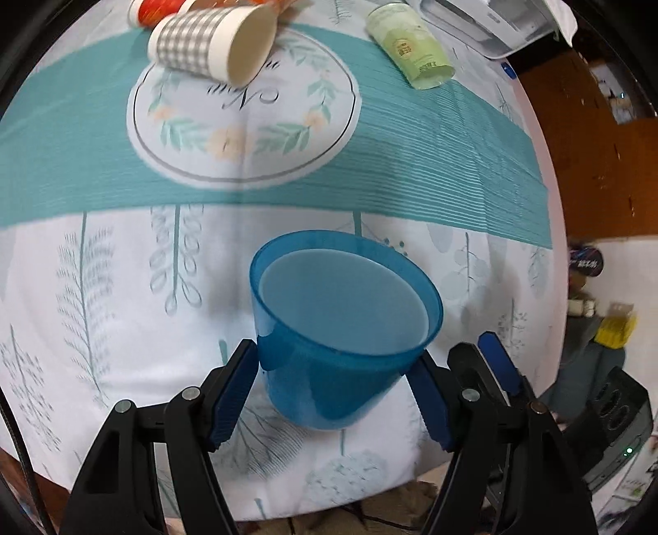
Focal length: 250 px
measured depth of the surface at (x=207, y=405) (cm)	7.0
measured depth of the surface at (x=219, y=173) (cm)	15.0
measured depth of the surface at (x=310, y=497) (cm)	17.0
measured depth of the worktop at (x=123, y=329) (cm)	12.7
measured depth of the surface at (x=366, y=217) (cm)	18.6
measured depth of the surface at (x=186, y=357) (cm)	14.2
